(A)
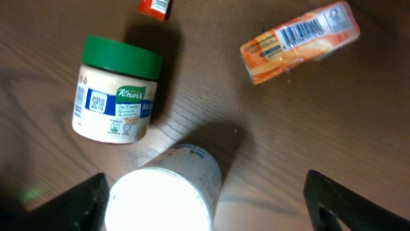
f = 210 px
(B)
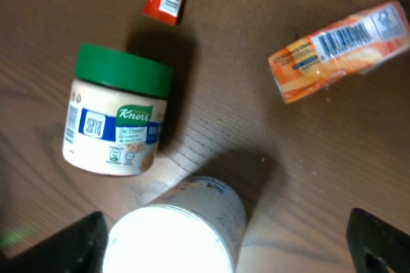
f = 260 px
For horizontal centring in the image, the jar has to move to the right.
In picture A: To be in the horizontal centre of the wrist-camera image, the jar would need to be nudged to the right.
